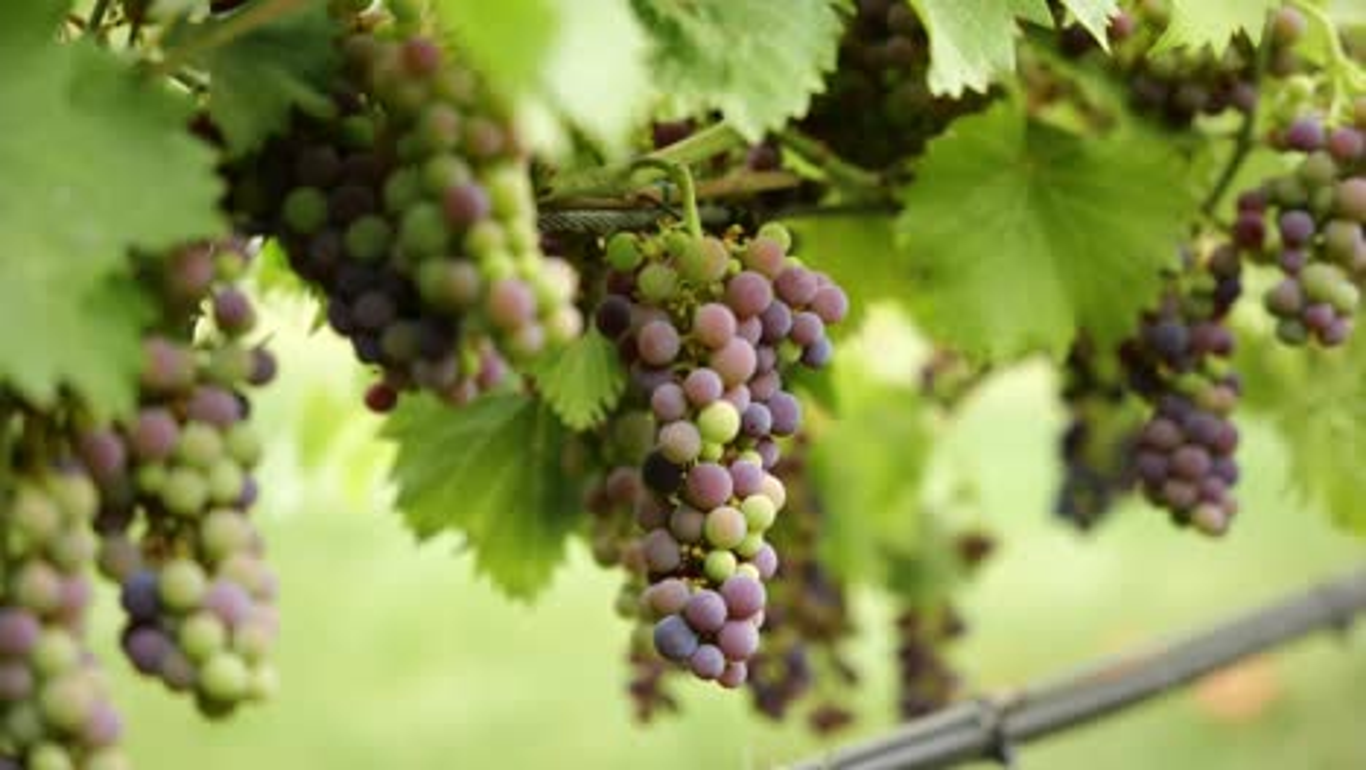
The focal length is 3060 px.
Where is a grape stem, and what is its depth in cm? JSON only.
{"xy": [623, 170], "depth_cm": 107.4}
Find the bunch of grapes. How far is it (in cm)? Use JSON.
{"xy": [188, 488], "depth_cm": 90.9}
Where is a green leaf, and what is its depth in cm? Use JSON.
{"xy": [1040, 231], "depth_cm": 122.9}
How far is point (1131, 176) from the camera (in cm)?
122.6
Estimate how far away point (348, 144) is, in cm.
96.1
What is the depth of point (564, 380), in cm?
107.6
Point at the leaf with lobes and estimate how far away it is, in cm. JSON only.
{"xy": [488, 482], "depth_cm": 118.2}
